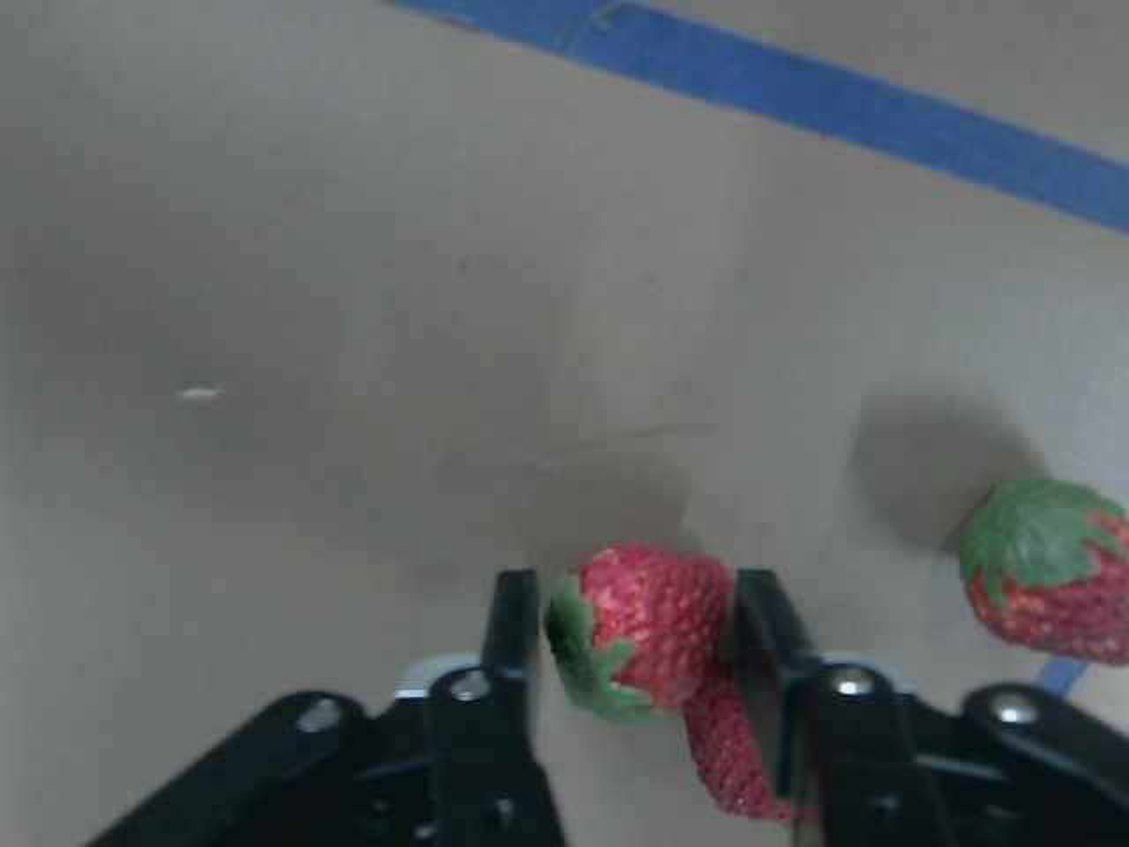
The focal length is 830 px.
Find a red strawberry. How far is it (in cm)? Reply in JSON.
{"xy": [1045, 547], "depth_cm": 14.3}
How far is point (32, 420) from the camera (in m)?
0.14
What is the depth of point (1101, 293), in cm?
14.8
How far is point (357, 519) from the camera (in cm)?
15.7
